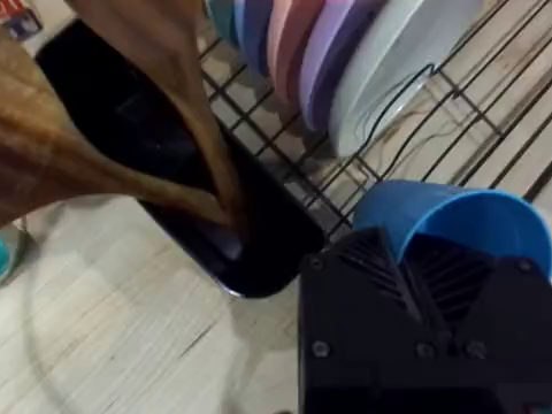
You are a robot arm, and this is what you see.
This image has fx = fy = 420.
The distance between the camera and point (245,105) comes out to 13.1 inches.
The image puts point (444,37) at a depth of 12.9 inches.
The estimated depth of point (238,254) from the camera is 9.9 inches.
From the camera, point (373,99) is more distant than point (131,192) by 5.4 inches.
Point (507,392) appears at a camera distance of 3.9 inches.
Measured point to point, point (131,192) and point (245,105) are 7.0 inches apart.
The distance between the camera and point (189,363) comes out to 12.0 inches.
